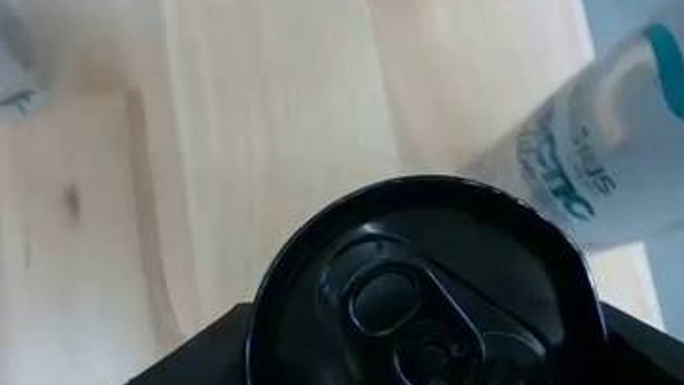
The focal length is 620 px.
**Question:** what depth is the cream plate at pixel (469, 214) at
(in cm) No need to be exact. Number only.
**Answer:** not visible

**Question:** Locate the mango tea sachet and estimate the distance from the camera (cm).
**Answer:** not found

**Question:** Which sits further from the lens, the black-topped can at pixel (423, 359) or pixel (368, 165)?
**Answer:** pixel (368, 165)

